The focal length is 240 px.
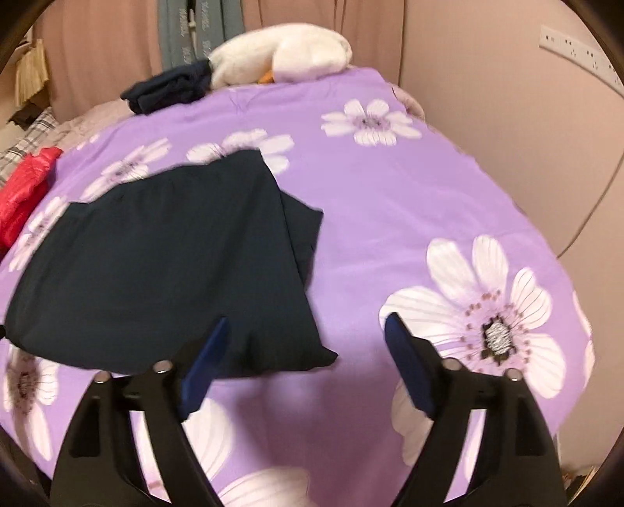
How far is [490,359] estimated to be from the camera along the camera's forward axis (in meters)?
0.156

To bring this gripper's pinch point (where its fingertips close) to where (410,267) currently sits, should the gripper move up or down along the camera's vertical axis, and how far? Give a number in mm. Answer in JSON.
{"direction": "up", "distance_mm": 24}

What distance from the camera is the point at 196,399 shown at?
0.216 ft

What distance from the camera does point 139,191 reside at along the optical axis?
11.69 inches

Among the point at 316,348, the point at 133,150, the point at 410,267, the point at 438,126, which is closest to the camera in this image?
the point at 316,348

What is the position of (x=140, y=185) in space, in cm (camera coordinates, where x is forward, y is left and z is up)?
(31.4, 27.7, 11.5)

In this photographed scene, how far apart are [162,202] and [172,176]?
0.084m

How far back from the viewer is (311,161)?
370mm

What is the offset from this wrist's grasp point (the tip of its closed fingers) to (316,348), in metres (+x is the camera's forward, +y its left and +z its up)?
(0.025, -0.004, -0.027)

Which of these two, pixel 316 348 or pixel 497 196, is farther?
pixel 497 196

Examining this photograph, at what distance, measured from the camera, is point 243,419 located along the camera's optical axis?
0.143 metres

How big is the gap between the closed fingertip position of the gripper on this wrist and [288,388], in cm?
7.4

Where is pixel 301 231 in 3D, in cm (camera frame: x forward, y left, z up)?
(24.6, 0.8, 2.3)

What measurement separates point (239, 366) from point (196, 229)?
0.509ft

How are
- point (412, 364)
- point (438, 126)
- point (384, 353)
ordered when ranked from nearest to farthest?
1. point (412, 364)
2. point (384, 353)
3. point (438, 126)

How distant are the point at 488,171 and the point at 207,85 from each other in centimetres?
105.8

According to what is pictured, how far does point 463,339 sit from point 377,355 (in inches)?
3.30

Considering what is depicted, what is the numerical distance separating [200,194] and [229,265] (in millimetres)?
124

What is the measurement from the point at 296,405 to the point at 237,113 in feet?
2.170

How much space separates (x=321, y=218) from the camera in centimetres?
27.5

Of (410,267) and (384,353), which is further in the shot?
(410,267)

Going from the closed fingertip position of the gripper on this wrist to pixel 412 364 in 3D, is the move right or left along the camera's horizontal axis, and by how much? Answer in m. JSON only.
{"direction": "right", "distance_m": 0.039}

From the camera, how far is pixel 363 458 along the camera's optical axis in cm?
12.2

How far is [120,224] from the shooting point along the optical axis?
0.813 feet

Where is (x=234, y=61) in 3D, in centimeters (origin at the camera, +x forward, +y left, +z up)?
(55.6, 23.8, 61.7)

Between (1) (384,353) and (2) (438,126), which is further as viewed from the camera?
(2) (438,126)

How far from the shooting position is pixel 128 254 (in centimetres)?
22.1
